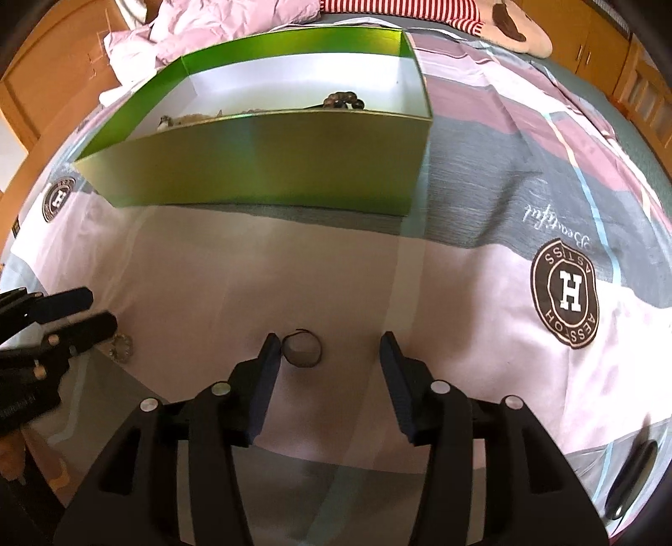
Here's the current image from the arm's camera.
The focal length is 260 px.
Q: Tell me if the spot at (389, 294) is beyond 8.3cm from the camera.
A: Yes.
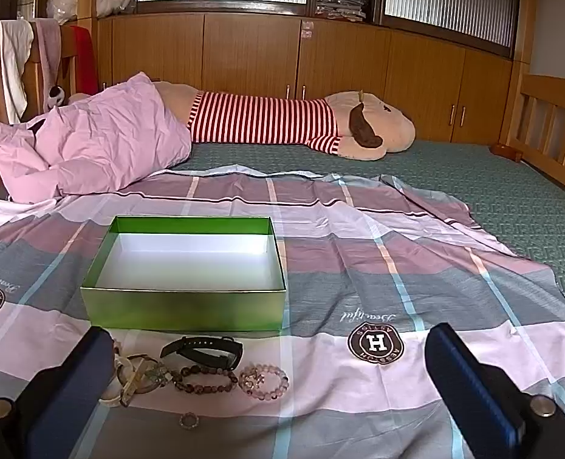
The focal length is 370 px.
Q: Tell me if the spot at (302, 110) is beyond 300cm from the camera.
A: No.
